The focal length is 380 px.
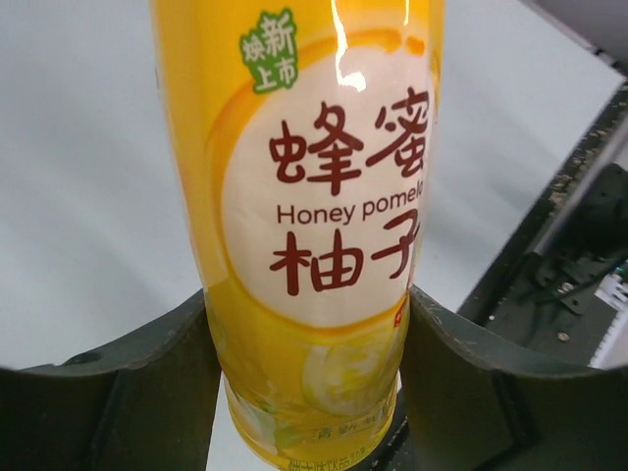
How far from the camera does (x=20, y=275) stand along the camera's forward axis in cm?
40.0

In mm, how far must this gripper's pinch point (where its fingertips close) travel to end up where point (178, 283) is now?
304

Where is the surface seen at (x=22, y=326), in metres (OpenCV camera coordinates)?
(-0.303, 0.090, 0.389)

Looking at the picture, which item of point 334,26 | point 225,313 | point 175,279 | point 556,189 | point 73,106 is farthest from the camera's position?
point 556,189

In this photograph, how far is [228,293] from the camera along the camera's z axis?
90 mm

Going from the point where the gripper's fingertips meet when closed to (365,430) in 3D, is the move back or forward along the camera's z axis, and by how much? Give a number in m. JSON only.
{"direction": "back", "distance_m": 0.028}

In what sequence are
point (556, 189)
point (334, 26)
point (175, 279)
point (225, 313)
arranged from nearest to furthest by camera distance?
point (334, 26)
point (225, 313)
point (175, 279)
point (556, 189)

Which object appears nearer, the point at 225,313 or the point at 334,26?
the point at 334,26

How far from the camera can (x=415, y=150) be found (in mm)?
76

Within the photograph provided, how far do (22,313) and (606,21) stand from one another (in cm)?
83.9

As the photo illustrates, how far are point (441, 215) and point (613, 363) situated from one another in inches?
10.01

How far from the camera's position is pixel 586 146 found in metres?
0.503

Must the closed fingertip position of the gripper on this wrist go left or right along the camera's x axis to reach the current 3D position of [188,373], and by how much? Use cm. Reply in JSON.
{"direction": "left", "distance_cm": 3.2}

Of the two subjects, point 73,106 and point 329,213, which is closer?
point 329,213

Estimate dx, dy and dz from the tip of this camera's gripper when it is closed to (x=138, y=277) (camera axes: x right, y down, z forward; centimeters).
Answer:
(-19.0, 2.4, 26.1)

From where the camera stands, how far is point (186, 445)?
98 millimetres

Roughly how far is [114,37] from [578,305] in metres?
0.642

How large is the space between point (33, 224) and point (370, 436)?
442 millimetres

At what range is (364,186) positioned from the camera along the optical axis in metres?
0.074

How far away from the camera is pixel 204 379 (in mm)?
113

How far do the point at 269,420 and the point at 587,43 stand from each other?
2.220 ft

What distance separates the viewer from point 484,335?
3.40 inches

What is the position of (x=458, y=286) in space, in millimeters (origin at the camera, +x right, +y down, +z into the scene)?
(163, 55, 440)

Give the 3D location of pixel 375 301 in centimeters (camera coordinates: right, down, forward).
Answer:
(1.4, 1.5, 9.2)

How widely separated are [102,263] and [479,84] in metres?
0.510

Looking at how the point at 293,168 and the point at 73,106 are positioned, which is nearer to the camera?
the point at 293,168

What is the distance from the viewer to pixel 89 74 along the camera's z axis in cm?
45.9
